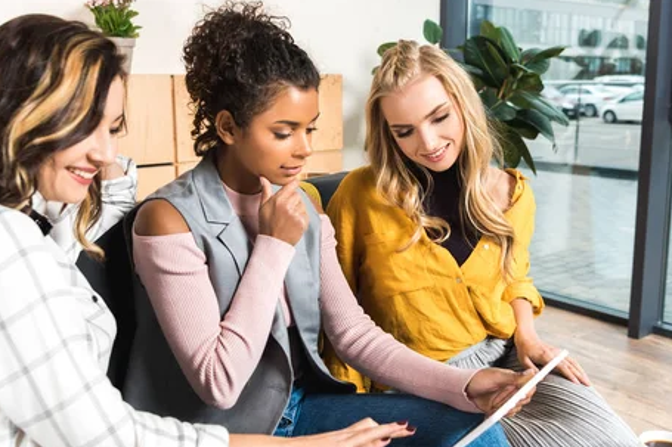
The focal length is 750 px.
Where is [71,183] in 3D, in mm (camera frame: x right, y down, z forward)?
(-319, -48, 906)

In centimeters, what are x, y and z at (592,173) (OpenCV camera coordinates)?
(118, -23, 342)

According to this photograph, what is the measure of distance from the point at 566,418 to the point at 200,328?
2.43 feet

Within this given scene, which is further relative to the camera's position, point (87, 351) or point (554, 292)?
point (554, 292)

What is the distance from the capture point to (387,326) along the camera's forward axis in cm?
165

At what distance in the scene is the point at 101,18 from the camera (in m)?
2.56

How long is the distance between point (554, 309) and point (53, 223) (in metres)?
2.88

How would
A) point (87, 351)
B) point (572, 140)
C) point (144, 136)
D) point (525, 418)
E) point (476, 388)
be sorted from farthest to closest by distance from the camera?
point (572, 140) > point (144, 136) > point (525, 418) > point (476, 388) > point (87, 351)

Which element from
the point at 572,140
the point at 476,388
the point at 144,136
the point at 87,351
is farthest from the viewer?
the point at 572,140

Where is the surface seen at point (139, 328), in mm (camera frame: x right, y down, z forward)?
(-310, 166, 1188)

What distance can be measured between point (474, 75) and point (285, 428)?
2184 millimetres

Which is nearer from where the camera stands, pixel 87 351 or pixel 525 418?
pixel 87 351

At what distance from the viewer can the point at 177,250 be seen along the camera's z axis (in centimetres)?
113

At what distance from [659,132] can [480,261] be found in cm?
169

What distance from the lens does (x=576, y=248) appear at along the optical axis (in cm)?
355

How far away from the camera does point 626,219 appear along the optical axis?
333 centimetres

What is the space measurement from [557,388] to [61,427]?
105 centimetres

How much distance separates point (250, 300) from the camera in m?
1.13

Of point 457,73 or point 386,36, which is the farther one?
point 386,36

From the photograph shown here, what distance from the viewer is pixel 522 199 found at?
1741mm

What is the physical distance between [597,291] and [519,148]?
33.5 inches

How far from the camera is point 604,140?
3.33m

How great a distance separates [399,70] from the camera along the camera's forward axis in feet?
5.31
